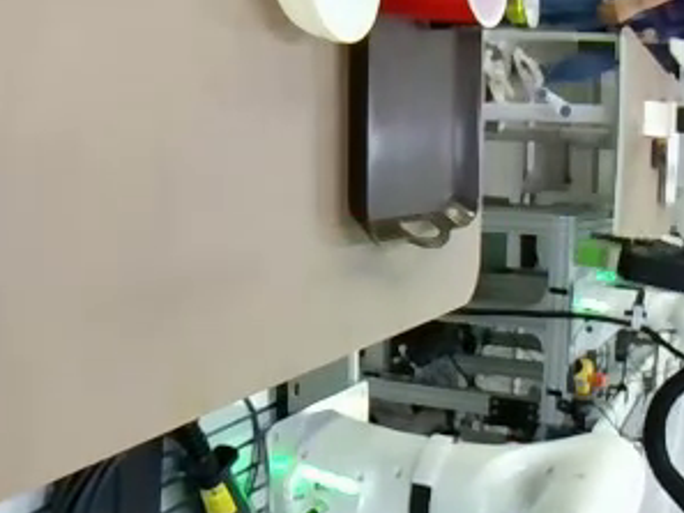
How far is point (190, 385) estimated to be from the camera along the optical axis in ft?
2.018

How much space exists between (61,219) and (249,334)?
0.782 feet

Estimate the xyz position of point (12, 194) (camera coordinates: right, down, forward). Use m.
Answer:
(-0.188, -0.040, 0.456)

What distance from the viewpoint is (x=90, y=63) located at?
0.510 meters

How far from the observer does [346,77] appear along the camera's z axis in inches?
31.39

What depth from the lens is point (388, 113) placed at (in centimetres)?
77.7

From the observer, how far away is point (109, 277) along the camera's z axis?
0.542 m

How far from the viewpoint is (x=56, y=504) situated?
62.6 centimetres

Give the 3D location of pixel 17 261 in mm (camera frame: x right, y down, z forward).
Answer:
(-190, -1, 466)

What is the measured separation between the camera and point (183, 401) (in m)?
0.607

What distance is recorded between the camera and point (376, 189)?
2.536ft

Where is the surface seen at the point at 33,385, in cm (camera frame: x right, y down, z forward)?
(-18.8, 7.5, 48.0)

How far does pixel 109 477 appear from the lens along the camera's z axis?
2.152ft
